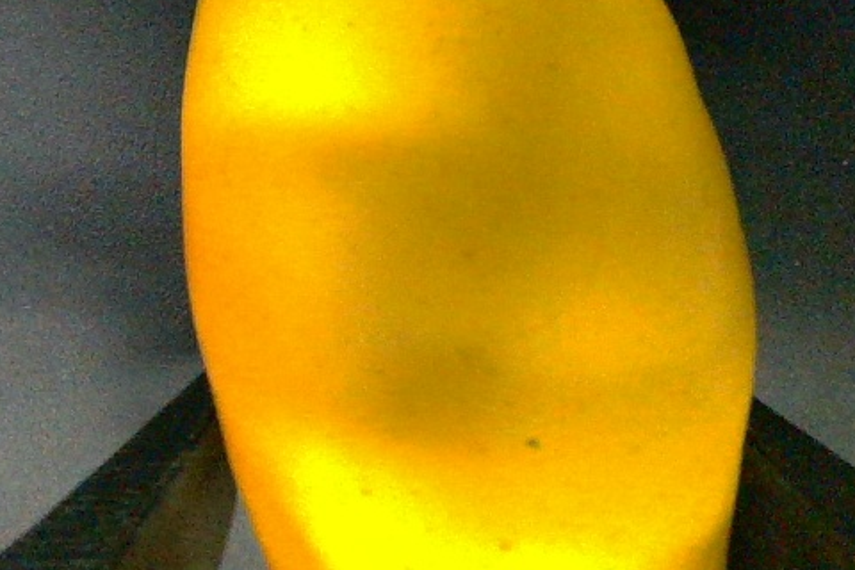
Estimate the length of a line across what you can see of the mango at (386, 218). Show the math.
True size ≈ 5.5 cm
Opposite edges: (184, 218), (740, 218)
Size in pixels = 740 − 184 = 556 px
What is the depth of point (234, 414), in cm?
7.1
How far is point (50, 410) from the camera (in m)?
0.11
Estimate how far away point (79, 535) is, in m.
0.06
